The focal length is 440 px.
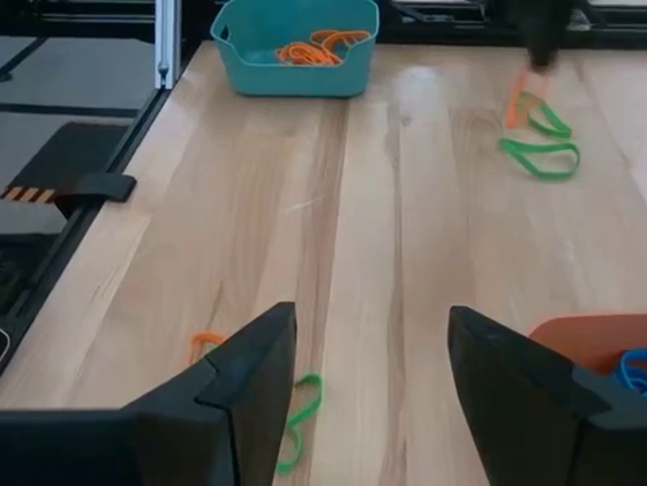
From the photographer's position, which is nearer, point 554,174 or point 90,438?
point 90,438

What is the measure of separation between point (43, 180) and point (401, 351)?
1.77m

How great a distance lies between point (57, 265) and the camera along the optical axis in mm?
307

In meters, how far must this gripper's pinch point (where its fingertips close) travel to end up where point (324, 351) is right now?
0.15

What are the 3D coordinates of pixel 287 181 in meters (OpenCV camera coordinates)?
(-0.028, -0.049, 0.354)

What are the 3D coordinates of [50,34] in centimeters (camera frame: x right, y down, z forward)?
(-33.3, -25.5, 54.1)

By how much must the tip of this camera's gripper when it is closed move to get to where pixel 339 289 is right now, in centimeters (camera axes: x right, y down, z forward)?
(-0.3, 1.1, 17.5)

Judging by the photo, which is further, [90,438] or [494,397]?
[494,397]

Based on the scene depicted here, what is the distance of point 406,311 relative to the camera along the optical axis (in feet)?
0.89

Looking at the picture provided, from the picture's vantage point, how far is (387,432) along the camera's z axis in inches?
8.84

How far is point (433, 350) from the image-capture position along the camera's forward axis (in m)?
0.25

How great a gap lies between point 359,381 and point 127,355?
13.7cm

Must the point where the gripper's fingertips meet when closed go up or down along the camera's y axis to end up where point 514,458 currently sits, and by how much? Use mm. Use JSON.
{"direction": "down", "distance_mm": 18}

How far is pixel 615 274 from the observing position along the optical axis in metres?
0.28

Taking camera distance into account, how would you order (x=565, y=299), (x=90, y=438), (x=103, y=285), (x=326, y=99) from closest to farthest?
1. (x=90, y=438)
2. (x=565, y=299)
3. (x=103, y=285)
4. (x=326, y=99)

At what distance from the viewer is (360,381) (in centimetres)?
24.3

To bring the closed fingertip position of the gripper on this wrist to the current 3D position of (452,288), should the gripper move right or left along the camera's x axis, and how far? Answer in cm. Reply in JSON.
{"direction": "right", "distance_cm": 7.0}

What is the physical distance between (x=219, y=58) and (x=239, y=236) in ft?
0.90

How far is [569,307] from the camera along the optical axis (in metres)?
0.27

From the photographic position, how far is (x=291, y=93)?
0.43m

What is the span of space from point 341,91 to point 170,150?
0.17 m

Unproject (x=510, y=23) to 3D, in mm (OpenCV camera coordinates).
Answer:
(209, -245, 480)

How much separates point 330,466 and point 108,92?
219.9cm

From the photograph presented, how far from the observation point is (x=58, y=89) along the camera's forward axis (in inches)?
80.70

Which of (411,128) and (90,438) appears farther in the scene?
(411,128)

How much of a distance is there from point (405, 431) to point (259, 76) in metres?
0.33

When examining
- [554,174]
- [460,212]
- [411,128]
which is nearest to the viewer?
[460,212]
